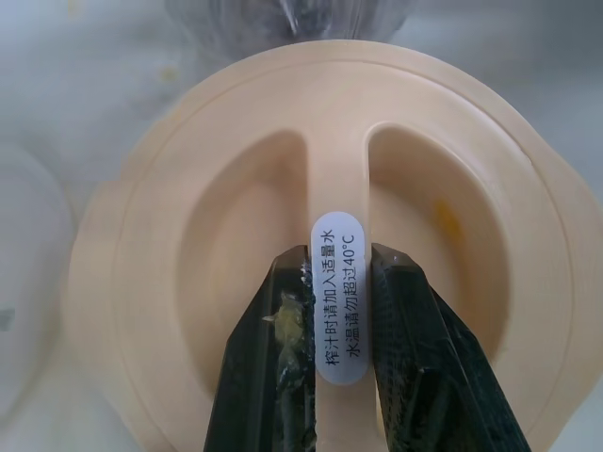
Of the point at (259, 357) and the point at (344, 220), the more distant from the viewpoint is the point at (344, 220).
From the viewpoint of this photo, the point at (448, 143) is 10.2 cm away.
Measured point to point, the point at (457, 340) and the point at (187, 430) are 7.0 cm apart.
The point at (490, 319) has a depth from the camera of 9.9 cm.
